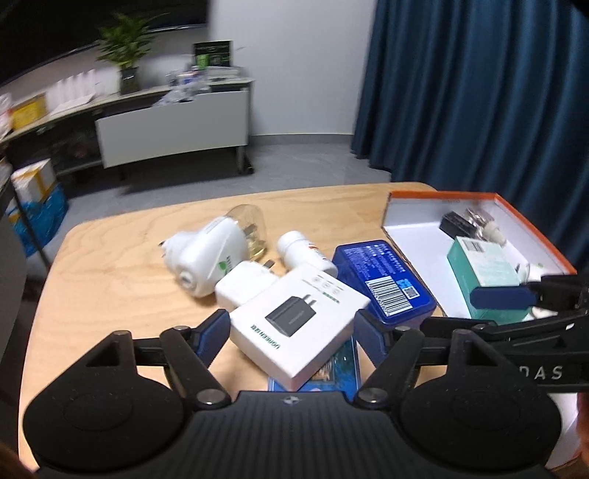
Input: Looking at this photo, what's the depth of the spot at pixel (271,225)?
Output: 30.5 cm.
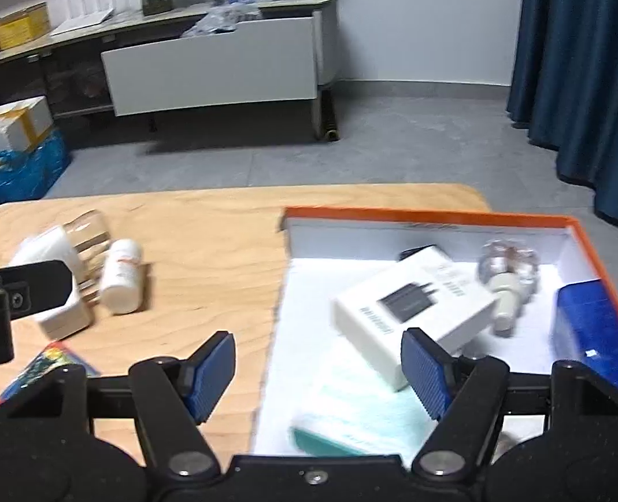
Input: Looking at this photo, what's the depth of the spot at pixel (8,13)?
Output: 125.8 cm.
